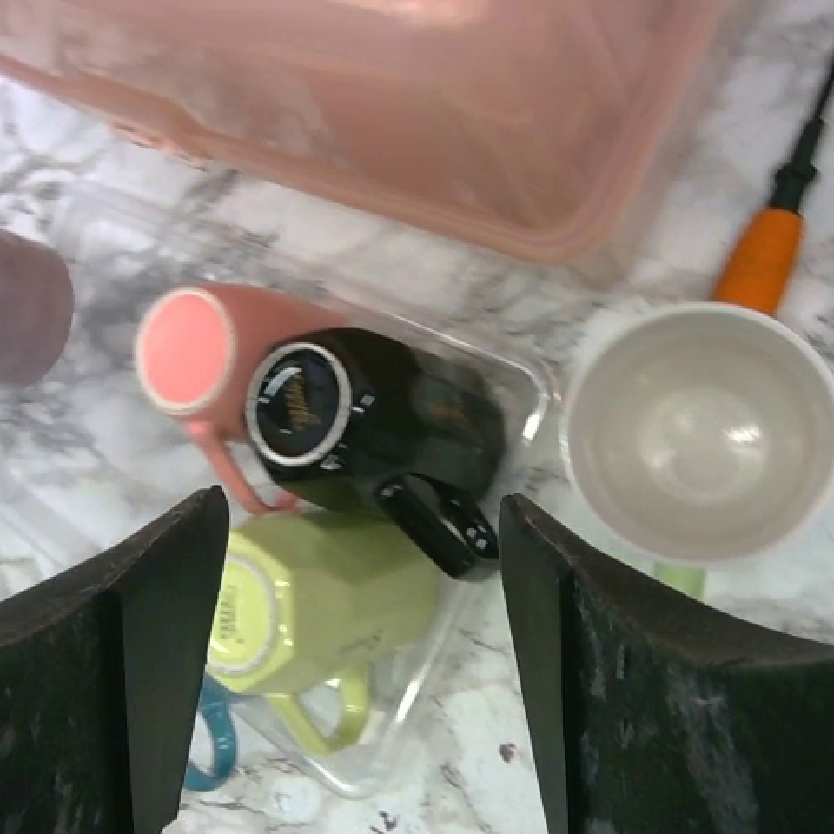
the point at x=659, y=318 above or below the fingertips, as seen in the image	Above
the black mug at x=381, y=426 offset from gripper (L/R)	0.5 centimetres to the right
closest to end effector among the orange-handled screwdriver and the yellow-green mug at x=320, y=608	The yellow-green mug
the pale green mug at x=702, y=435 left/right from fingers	14.4 centimetres to the right
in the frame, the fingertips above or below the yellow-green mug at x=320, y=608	Above
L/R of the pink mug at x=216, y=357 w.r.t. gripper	Left
